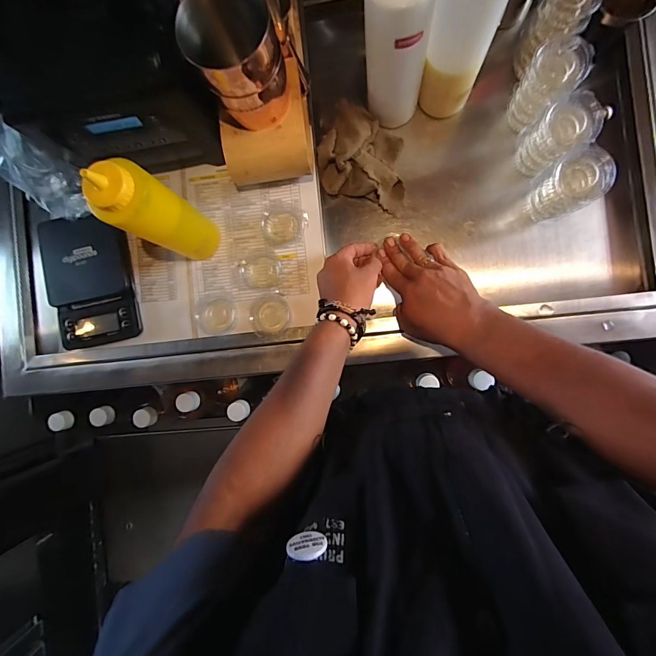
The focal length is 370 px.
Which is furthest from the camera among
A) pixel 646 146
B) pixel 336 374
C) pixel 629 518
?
pixel 646 146

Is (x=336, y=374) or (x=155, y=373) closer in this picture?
(x=336, y=374)

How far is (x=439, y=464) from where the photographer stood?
275 millimetres

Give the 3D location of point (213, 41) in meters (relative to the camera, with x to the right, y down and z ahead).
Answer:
(-0.118, -0.296, 0.381)

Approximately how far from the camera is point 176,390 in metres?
0.74

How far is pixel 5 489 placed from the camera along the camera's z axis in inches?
43.04

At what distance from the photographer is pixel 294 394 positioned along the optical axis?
36.9cm

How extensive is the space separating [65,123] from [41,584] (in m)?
1.51

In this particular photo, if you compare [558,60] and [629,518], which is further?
[558,60]

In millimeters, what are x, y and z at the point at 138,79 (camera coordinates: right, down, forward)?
(-200, -262, 390)

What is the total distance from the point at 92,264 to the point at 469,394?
576mm

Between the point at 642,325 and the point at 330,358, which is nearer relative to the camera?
the point at 330,358

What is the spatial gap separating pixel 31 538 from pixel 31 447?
0.987ft

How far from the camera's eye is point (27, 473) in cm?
115.2

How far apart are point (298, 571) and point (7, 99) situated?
545 mm

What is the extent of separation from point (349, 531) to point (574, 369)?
24.5cm

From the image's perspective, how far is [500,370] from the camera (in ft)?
1.22

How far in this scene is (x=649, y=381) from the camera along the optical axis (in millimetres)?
298

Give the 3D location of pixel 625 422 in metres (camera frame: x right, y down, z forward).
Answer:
(0.237, 0.075, 0.295)

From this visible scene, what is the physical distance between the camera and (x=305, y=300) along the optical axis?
0.53 m

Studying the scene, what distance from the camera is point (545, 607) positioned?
0.17 m

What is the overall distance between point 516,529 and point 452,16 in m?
0.46

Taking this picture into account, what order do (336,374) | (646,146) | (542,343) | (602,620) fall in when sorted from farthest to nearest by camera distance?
1. (646,146)
2. (336,374)
3. (542,343)
4. (602,620)
